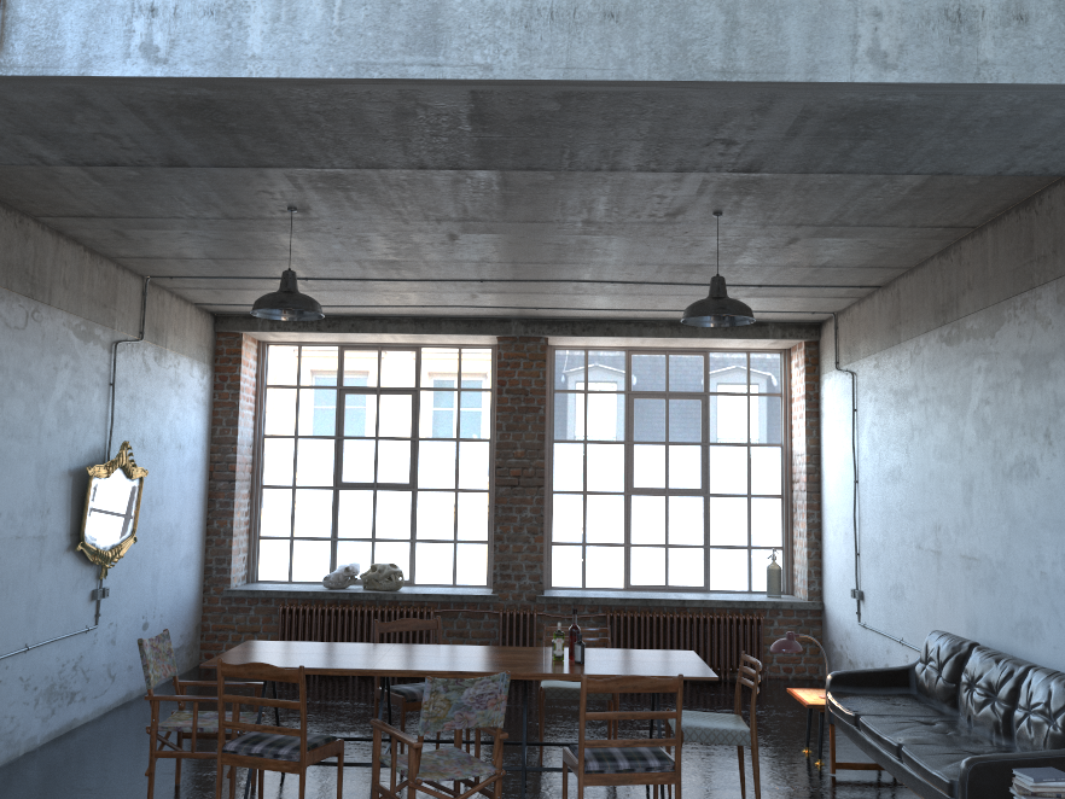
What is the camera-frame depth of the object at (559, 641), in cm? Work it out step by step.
Edges: (559, 621), (559, 660)
Real size parallel to the image plane: about 25.1 cm
Apparent size = 660 - 621 = 39 px
Focal length: about 1070 px
Depth = focal length * real size / apparent size = 1070 * 25.1 / 39 = 688.6 cm
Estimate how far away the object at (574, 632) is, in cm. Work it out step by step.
Edges: (575, 608), (575, 663)
Real size parallel to the image plane: about 35.5 cm
Apparent size = 663 - 608 = 55 px
Depth = focal length * real size / apparent size = 1070 * 35.5 / 55 = 690.6 cm
